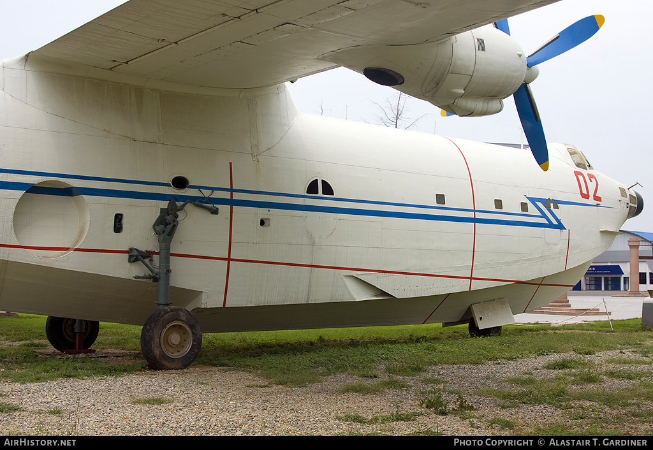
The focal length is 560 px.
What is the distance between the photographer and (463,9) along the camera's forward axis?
5.23 meters

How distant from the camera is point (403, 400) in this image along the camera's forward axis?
6012 mm

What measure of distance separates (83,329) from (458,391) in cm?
598

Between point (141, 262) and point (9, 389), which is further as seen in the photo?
point (141, 262)

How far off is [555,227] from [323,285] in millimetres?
5558

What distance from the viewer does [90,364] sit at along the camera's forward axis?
289 inches

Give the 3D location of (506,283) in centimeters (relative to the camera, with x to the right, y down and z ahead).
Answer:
(341, 111, 1061)

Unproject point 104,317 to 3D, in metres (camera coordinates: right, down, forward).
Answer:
(-3.08, 1.29, 7.77)

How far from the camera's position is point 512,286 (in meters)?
11.2

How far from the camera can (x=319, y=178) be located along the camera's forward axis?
8641 mm

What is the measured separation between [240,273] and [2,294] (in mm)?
2966

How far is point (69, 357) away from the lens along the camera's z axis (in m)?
8.01

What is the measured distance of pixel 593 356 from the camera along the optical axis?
9.14m

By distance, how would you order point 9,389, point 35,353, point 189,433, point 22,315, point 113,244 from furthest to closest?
1. point 22,315
2. point 35,353
3. point 113,244
4. point 9,389
5. point 189,433

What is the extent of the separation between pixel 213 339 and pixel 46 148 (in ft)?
20.4

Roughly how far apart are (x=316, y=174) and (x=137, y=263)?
297cm

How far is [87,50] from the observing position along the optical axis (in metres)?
6.34

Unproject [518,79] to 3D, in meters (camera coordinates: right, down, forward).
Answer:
(2.47, -1.86, 7.17)

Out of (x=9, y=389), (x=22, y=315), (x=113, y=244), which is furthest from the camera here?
(x=22, y=315)

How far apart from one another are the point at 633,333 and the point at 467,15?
10289 millimetres

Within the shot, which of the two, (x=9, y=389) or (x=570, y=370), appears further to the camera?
(x=570, y=370)

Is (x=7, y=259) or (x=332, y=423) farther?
(x=7, y=259)

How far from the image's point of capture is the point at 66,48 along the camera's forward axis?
6391mm
